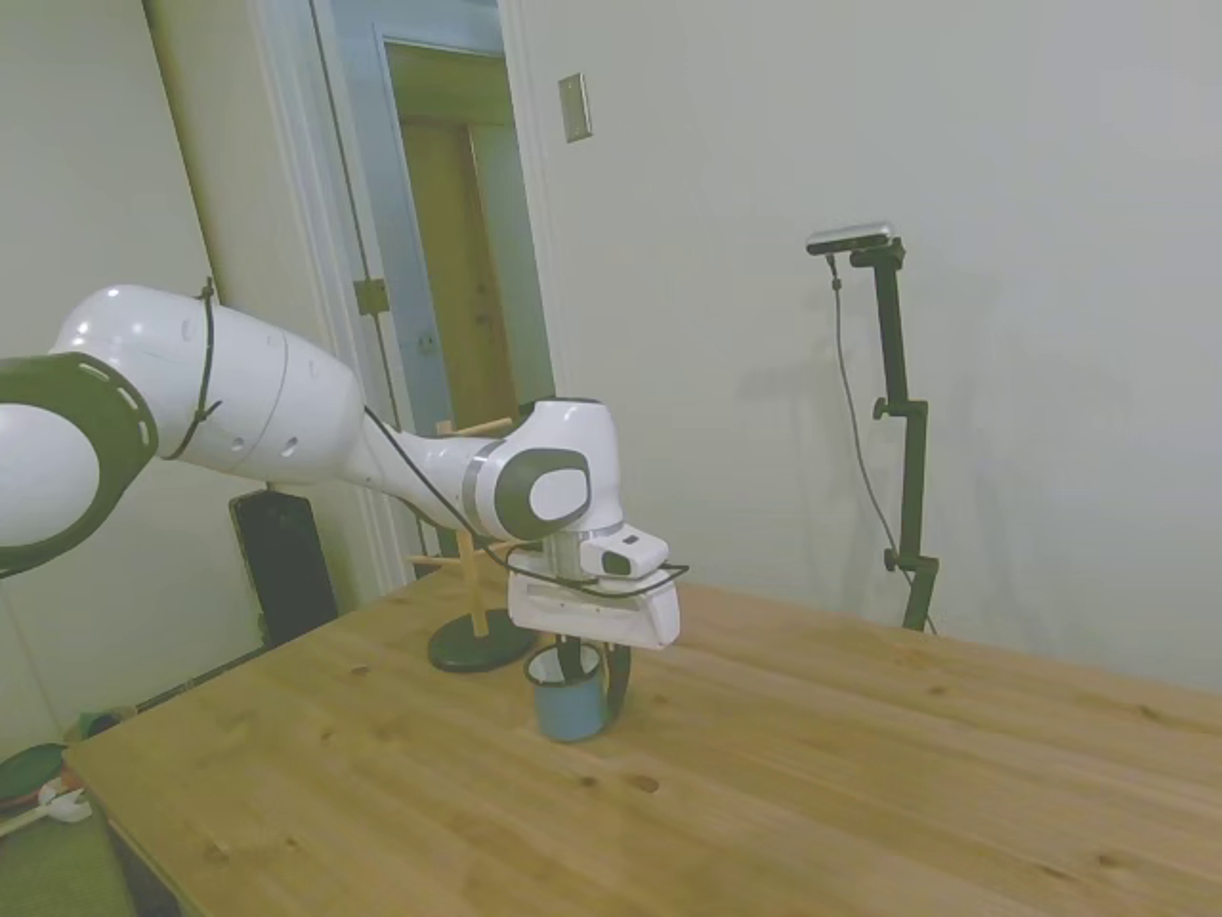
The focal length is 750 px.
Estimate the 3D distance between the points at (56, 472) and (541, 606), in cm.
51.5
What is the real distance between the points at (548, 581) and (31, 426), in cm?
51.4
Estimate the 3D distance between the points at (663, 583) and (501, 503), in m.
0.191
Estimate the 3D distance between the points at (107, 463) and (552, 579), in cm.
47.5
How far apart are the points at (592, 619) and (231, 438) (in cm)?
41.5
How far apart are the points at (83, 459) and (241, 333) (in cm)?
13.9
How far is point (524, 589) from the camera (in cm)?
82.4
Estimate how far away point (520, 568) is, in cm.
82.2
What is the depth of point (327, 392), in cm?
52.0
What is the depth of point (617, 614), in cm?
76.4
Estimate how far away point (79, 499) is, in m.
0.376
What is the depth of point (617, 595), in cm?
76.2
